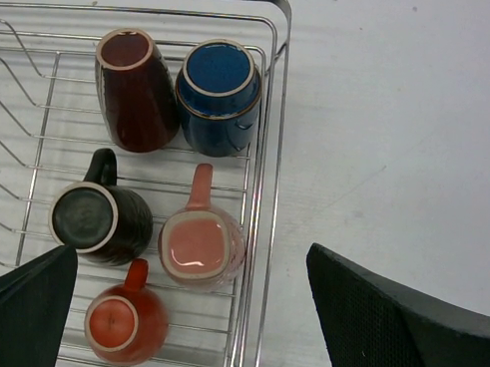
Distance from the jaw tips to the pink mug located at <201, 244> along the approach axis? (in inches)
=> 2.0 in.
